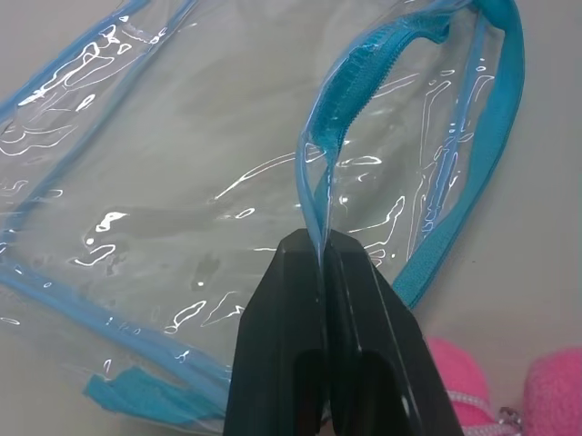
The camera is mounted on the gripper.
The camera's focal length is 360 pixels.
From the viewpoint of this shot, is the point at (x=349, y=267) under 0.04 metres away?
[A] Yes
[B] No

[B]

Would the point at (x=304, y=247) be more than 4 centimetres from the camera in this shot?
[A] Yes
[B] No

[A]

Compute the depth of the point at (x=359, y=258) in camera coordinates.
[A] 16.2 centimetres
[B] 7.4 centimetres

[B]

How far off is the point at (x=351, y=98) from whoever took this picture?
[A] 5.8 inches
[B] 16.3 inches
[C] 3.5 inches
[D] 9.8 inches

[C]

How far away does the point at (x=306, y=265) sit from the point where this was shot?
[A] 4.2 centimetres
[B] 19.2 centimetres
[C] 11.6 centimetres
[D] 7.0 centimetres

[D]

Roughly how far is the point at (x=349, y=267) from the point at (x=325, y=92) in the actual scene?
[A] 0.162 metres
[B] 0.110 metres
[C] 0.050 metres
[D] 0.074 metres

[C]

